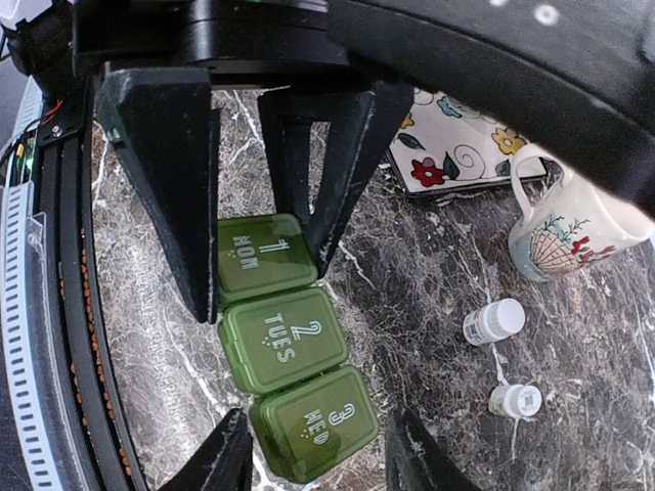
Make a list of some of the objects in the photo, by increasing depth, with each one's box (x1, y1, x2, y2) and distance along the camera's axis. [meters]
1. white mug: [509, 144, 655, 281]; 0.231 m
2. small white bottle: [489, 385, 542, 418]; 0.233 m
3. small white bottle: [463, 299, 525, 346]; 0.245 m
4. floral tray: [389, 89, 547, 197]; 0.368 m

